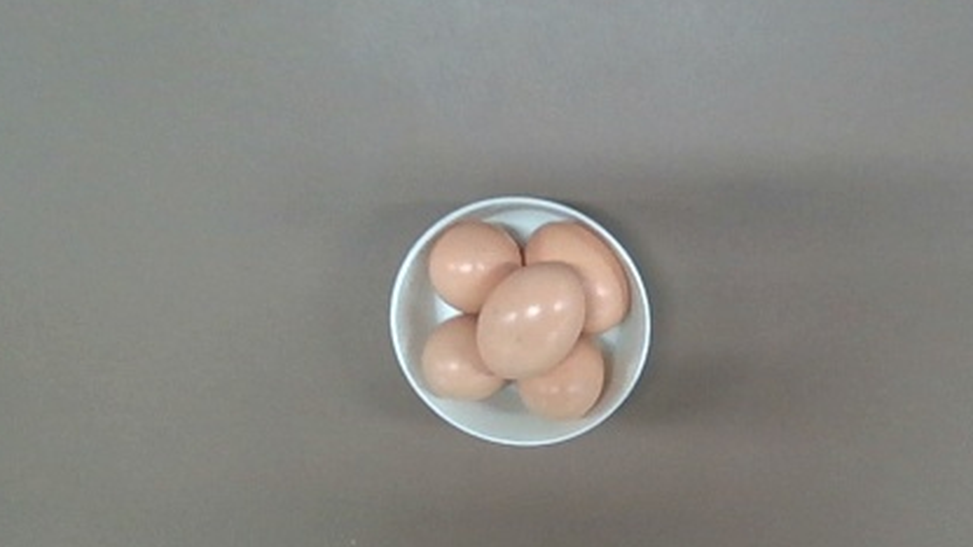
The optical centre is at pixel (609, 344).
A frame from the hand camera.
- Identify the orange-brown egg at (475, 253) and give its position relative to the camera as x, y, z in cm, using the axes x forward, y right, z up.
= (40.2, -5.9, 4.0)
